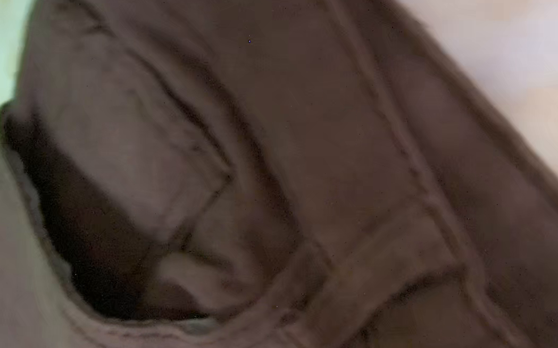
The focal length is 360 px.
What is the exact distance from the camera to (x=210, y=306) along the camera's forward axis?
0.332 ft

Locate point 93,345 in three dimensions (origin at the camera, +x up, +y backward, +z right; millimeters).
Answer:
(-51, -122, -57)

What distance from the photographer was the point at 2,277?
0.166 meters

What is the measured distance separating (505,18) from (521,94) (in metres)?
0.014

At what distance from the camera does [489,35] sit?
0.066 metres

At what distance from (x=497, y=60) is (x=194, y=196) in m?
0.080

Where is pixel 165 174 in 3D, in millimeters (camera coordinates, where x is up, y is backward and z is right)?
(-1, -106, -30)

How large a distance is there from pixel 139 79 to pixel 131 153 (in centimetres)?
2.0

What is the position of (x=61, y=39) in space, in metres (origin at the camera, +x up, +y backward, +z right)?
(0.035, -0.118, -0.061)

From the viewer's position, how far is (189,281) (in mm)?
105

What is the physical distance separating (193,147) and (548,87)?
8.3cm

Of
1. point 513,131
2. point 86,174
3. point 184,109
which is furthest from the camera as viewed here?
point 86,174

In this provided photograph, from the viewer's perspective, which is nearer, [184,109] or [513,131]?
[513,131]

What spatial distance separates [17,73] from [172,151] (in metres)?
0.069

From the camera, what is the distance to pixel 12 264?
0.522 ft

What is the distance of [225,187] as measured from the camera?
0.319 feet

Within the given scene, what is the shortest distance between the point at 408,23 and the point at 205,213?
0.067 m

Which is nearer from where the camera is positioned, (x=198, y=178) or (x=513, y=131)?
(x=513, y=131)

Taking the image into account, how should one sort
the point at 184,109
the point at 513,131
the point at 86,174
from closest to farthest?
the point at 513,131
the point at 184,109
the point at 86,174

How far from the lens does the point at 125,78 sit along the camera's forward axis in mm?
107

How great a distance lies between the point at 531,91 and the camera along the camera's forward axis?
63 mm

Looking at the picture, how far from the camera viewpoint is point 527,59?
0.063 metres
